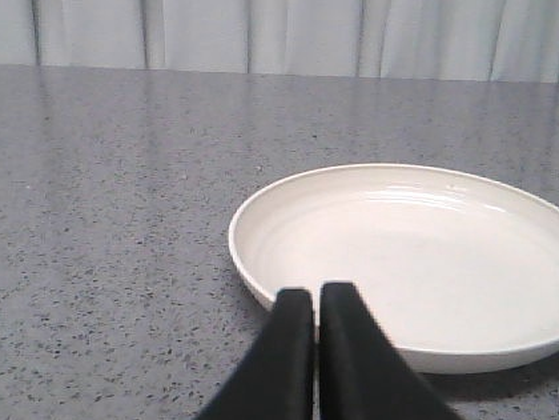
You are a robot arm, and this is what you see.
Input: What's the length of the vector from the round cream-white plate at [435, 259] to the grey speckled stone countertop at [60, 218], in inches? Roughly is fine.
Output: 9 inches.
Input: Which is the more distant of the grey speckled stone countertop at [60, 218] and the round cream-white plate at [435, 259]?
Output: The grey speckled stone countertop.
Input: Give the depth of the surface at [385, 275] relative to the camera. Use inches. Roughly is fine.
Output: 14 inches.
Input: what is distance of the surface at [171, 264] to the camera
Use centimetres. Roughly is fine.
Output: 38 centimetres.
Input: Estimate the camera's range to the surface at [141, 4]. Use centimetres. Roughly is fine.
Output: 75 centimetres.
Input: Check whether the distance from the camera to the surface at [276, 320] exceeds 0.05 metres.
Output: Yes.
